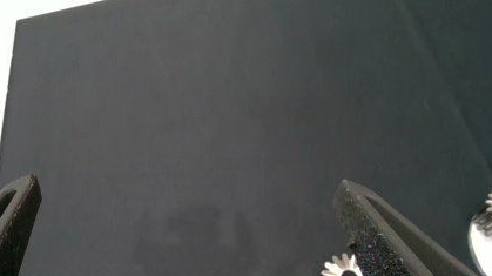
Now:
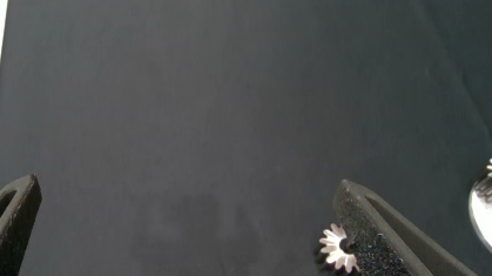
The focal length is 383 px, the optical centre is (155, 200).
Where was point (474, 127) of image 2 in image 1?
[474, 159]
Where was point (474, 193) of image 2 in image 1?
[474, 226]
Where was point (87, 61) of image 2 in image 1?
[93, 86]
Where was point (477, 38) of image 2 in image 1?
[475, 70]
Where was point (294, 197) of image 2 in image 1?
[296, 227]
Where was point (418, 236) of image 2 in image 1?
on the gripper
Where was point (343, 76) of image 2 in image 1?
[344, 106]
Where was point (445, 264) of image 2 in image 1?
on the gripper
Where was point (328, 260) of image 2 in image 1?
out of view
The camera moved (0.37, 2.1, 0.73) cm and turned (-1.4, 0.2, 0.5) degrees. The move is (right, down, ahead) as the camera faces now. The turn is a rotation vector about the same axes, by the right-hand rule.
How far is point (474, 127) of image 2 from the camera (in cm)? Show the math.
Same point in image 1: (474, 159)
Lens distortion: small
Without the rotation = (474, 159) rotated by (1.4, -0.2, -0.5) degrees = (472, 147)
Disparity in y = 147 - 127 = 20 px
Pixels from centre = 147 - 200 = -53 px
Depth = (focal length · move down - pixels from centre · move ahead) / disparity = (383 · 2.1 - (-53) · 0.73) / 20 = (804.3 - (-38.69)) / 20 = 842.99 / 20 = 42.1 cm
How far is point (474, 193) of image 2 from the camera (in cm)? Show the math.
Same point in image 1: (474, 226)
Lens distortion: small
Without the rotation = (474, 226) rotated by (1.4, -0.2, -0.5) degrees = (472, 214)
Disparity in y = 214 - 193 = 21 px
Pixels from centre = 214 - 200 = 14 px
Depth = (focal length · move down - pixels from centre · move ahead) / disparity = (383 · 2.1 - 14 · 0.73) / 21 = (804.3 - 10.22) / 21 = 794.08 / 21 = 37.8 cm
